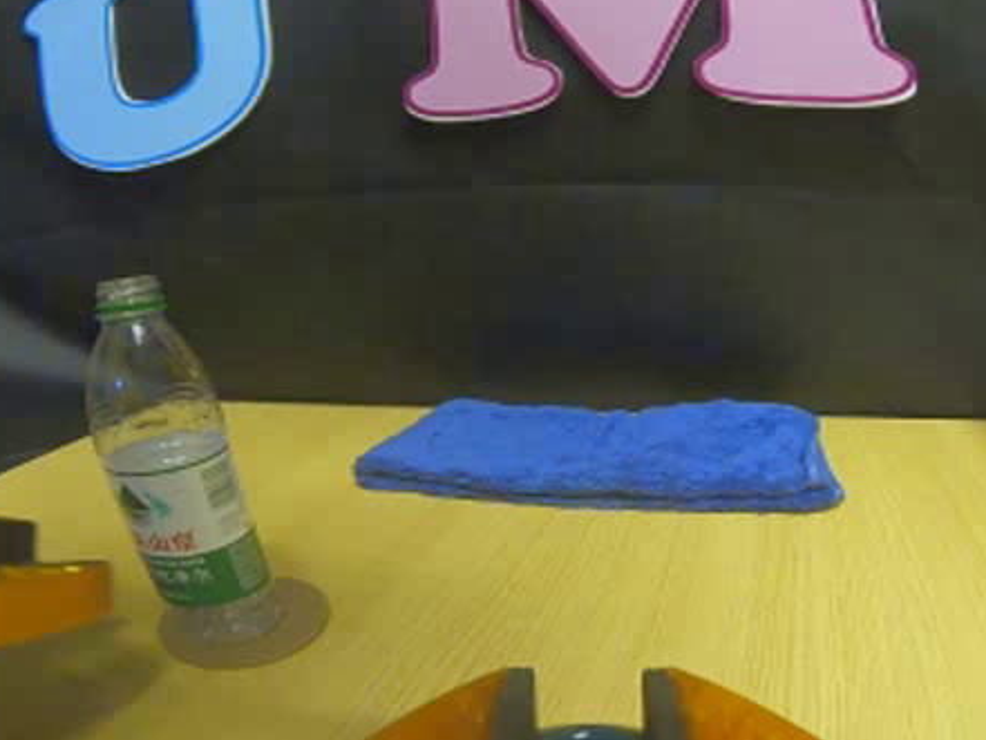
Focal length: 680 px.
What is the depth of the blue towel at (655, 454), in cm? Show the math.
True span ≈ 33.9 cm
Edge pixels: (367, 453), (824, 456)
Apparent span = √((824 − 367)² + (456 − 453)²) = 457 px
Depth = focal length × true span / apparent span = 680 × 33.9 / 457 = 50.4 cm
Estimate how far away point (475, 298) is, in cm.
55.9
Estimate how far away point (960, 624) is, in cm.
29.4
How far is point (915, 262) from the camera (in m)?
0.464
